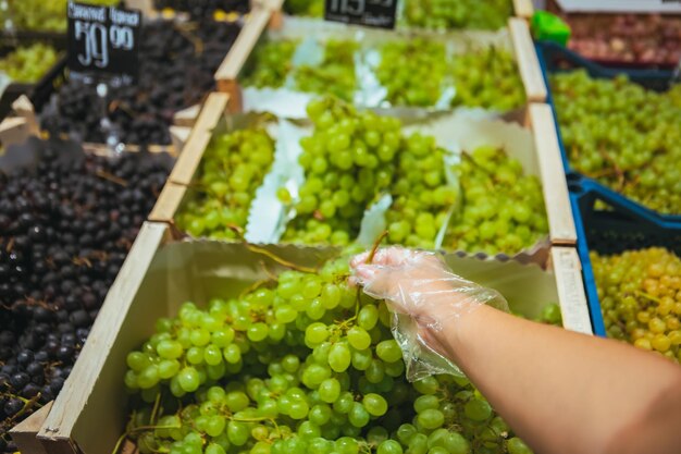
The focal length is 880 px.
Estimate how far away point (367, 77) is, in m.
1.177
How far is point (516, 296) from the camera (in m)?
0.880
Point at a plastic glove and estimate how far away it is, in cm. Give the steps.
Position in the image: (421, 303)
Edge pixels: (379, 250), (461, 375)
Span in pixels = √((461 − 379)² + (375 − 250)²) = 149 px
Actual span ≈ 12.0 cm
Depth = focal length × actual span / span in pixels = 880 × 12.0 / 149 = 70.9 cm
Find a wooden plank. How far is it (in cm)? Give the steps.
Position in the image: (553, 175)
Edge pixels: (539, 103), (566, 244)
Span in pixels = √((566 − 539)² + (244 − 103)²) = 144 px
Actual span ≈ 15.3 cm
Depth = focal length × actual span / span in pixels = 880 × 15.3 / 144 = 93.5 cm
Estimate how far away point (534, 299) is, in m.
0.876
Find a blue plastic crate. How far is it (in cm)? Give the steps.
Position in the image: (574, 61)
Edge pixels: (548, 41), (661, 220)
Span in pixels = √((661 − 548)² + (220 − 41)²) = 212 px
Actual span ≈ 30.3 cm
Depth = focal length × actual span / span in pixels = 880 × 30.3 / 212 = 125.8 cm
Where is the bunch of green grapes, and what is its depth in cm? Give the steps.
Position in the image: (342, 171)
Edge pixels: (316, 243), (364, 111)
Span in pixels = √((364 − 316)² + (243 − 111)²) = 140 px
Actual span ≈ 15.1 cm
Depth = focal length × actual span / span in pixels = 880 × 15.1 / 140 = 94.9 cm
